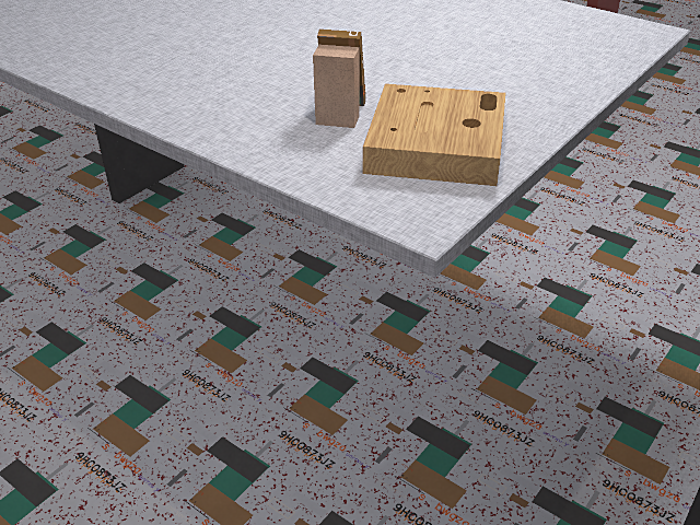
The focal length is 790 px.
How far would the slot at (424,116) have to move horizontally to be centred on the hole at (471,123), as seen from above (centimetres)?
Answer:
around 7 centimetres
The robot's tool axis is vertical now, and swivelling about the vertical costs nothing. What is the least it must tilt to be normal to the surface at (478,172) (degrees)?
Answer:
around 90 deg
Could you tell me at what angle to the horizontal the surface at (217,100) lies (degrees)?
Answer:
around 0 deg
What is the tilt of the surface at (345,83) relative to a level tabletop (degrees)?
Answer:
around 90 deg
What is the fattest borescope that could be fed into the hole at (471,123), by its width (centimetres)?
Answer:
around 3 centimetres
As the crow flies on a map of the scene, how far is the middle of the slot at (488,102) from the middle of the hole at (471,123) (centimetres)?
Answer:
around 7 centimetres
